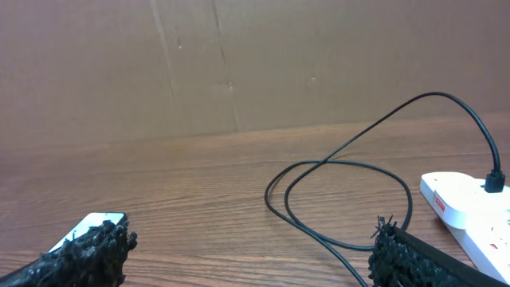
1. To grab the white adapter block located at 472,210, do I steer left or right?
Right.
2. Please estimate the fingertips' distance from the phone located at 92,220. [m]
0.412m.
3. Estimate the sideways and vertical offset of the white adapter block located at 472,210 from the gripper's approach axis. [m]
Right by 0.219m and down by 0.097m.
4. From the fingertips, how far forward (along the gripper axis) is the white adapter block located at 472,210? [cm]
13.5cm.
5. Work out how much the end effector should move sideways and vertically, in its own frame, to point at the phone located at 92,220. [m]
Left by 0.256m and down by 0.211m.
